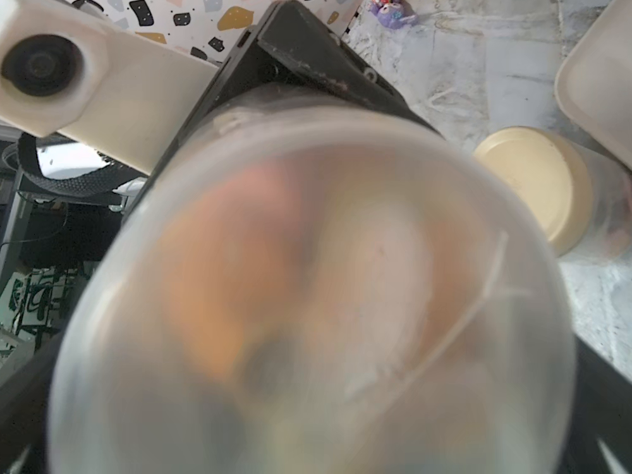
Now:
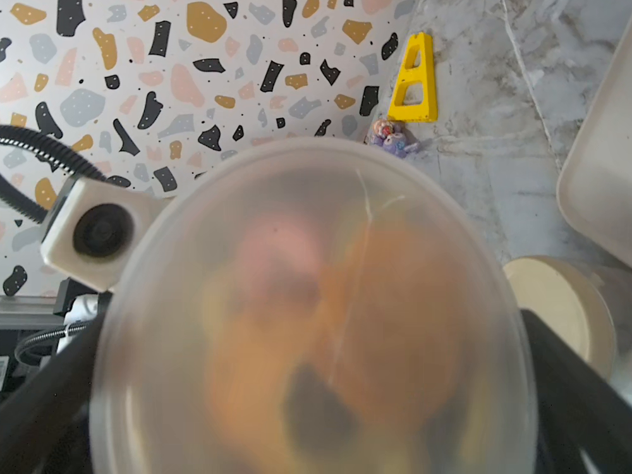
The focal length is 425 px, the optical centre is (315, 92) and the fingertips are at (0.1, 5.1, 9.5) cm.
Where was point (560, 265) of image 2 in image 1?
[553, 137]
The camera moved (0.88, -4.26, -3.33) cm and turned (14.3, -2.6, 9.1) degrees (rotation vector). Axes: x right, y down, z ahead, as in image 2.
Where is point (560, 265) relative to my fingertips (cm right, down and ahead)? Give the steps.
Match in image 1: (553, 137)
Lens distortion: small, but non-square pixels can throw off triangulation
Depth by eye ≈ 29.3 cm
Right of the camera ≈ 16.9 cm
Down from the camera ≈ 11.2 cm
Offset = (right, down, depth) − fingertips = (16.9, 11.2, 29.3) − (0.1, 5.1, 9.5) = (16.8, 6.1, 19.8) cm
Would closing now pinch that exact spot? no
